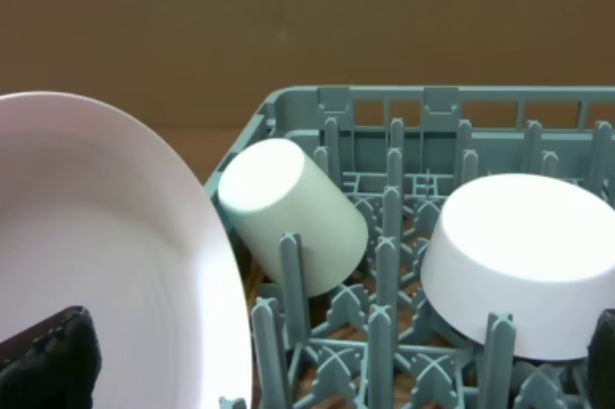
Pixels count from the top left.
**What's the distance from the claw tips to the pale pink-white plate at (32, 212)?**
146 millimetres.

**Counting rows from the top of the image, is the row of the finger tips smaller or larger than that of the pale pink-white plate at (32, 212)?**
Larger.

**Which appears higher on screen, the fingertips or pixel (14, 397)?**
The fingertips.

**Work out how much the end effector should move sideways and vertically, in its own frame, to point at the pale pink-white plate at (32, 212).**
113 millimetres to the left, 28 millimetres down.

